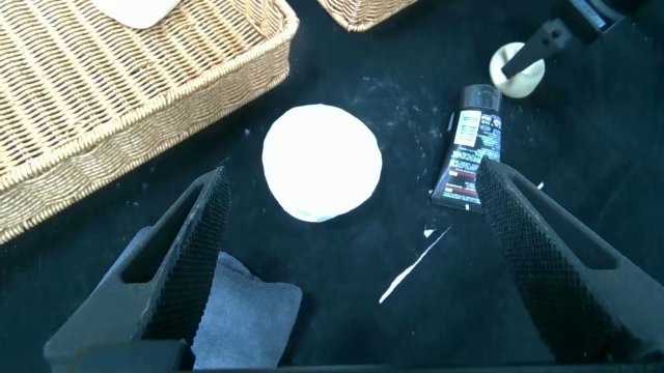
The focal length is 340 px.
1. how far away is the point at (530,346) from the camera in this shot
Estimated at 303 mm.
2. Find the distance between the point at (374,21) and the camera.
It's about 395 mm away.
3. How far is it from the point at (530,346) over to the point at (172,124)?
372 mm
4. For the point at (201,242) and the point at (172,124), which is farther from the camera?
The point at (172,124) is the farther one.
5. Estimate the camera's range to the point at (242,76).
289 mm, roughly.
6. Which lies at a shorter distance from the camera: the point at (444,27) or the point at (409,268)?
The point at (409,268) is nearer.
7. What is the Euclidean distance between the point at (201,242) and the point at (374,21)?
roughly 379 mm
